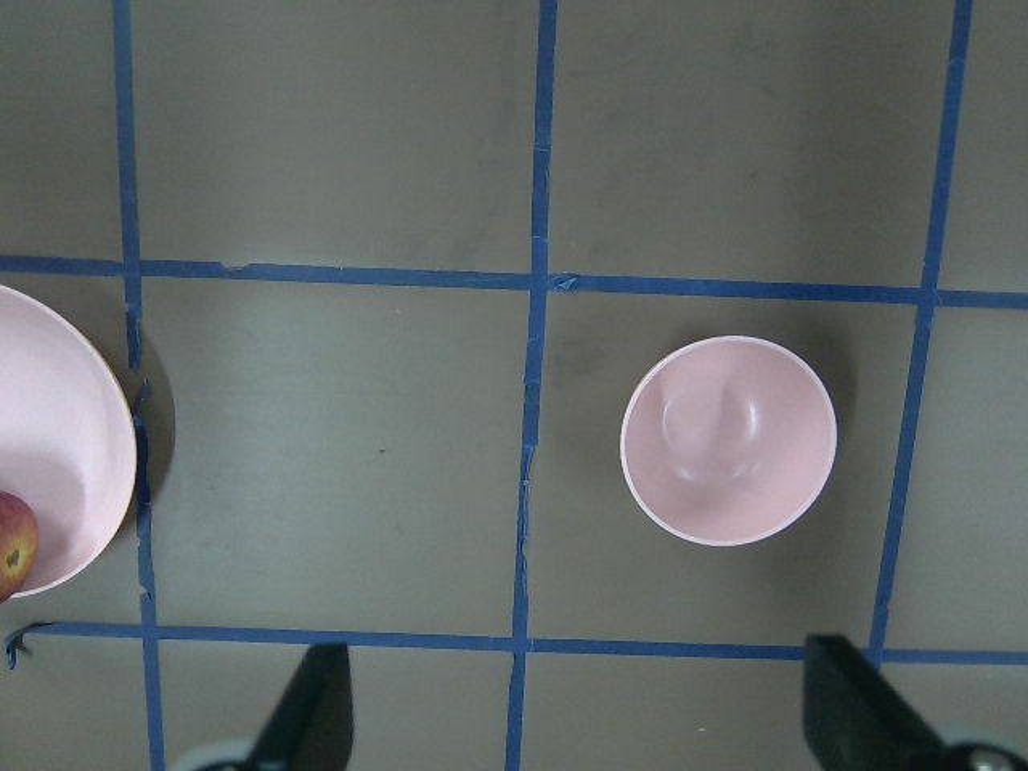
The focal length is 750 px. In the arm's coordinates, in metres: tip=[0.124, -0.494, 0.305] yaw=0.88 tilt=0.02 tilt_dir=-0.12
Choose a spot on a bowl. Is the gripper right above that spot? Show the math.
Bowl: pixel (731, 440)
Spot straight below the gripper: (535, 421)
Error right in the image ≈ 0.122 m
Error up in the image ≈ -0.016 m
Image right, in the arm's axes = (cos(yaw), sin(yaw)) = (cos(0.88), sin(0.88)) = (0.637, 0.771)
Image up, in the arm's axes = (-sin(yaw), cos(yaw)) = (-0.771, 0.637)
Move = error right × image right + error up × image up = 0.122 × (0.637, 0.771) + (-0.016) × (-0.771, 0.637) = (0.090, 0.084) m
New position = tip + move = (0.124, -0.494) + (0.090, 0.084) = (0.214, -0.410) m
Length of the move = √(0.090² + 0.084²) = 0.123 m
Lined up (within 0.02 m)? 0.123 ≥ 0.02, so no
